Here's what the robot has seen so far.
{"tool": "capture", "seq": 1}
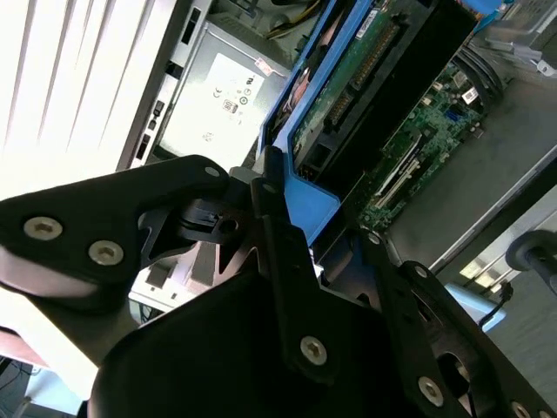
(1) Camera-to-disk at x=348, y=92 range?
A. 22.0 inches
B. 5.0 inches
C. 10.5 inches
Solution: B
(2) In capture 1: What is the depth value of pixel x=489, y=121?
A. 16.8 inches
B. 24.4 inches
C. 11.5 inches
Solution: A
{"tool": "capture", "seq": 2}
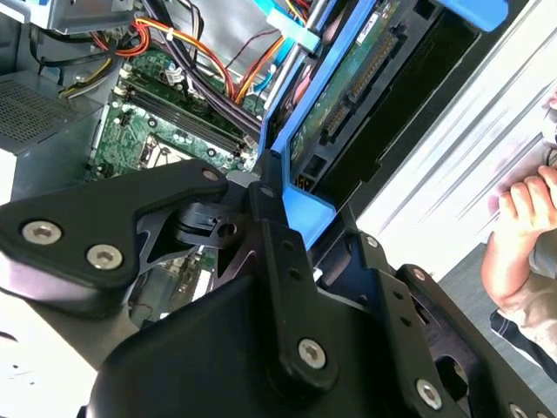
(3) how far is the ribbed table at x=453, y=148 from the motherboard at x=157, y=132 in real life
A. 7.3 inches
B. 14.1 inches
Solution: B
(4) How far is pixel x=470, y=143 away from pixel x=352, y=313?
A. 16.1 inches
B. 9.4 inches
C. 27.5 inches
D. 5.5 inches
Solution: A
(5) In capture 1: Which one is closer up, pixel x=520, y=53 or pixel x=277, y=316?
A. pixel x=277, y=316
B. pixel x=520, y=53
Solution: A
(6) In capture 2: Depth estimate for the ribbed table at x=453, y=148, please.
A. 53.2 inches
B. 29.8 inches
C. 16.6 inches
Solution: C
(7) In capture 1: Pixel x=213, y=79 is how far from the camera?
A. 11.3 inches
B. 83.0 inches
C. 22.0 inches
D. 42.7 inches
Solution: A
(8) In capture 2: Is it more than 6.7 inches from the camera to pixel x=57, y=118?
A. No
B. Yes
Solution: B
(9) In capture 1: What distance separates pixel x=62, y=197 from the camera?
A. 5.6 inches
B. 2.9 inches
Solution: B
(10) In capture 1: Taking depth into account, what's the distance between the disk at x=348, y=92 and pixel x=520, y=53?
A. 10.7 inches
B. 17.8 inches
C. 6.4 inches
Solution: A
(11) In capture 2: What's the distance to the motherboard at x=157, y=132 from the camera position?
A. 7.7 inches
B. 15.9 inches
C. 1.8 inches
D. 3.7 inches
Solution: B
